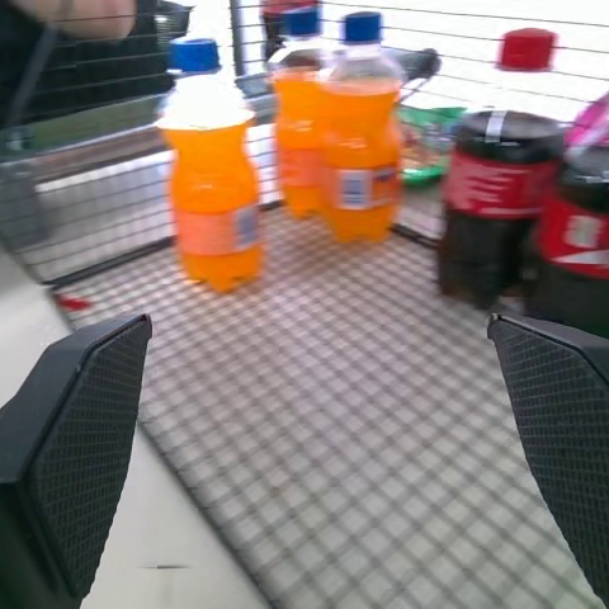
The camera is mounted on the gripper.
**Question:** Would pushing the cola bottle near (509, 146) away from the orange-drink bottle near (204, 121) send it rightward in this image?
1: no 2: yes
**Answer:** 2

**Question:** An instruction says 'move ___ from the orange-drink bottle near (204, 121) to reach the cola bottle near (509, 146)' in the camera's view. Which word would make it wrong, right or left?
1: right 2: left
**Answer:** 2

